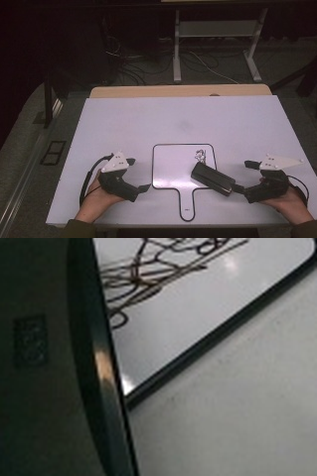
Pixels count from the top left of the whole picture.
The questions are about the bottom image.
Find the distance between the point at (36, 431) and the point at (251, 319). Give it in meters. about 0.101 meters
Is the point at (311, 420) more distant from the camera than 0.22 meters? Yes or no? no
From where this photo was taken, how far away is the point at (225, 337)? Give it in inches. about 7.7 inches
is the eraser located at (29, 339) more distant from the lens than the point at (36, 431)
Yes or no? yes
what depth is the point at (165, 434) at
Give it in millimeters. about 170 millimeters
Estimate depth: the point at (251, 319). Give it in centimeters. about 20.1 centimeters
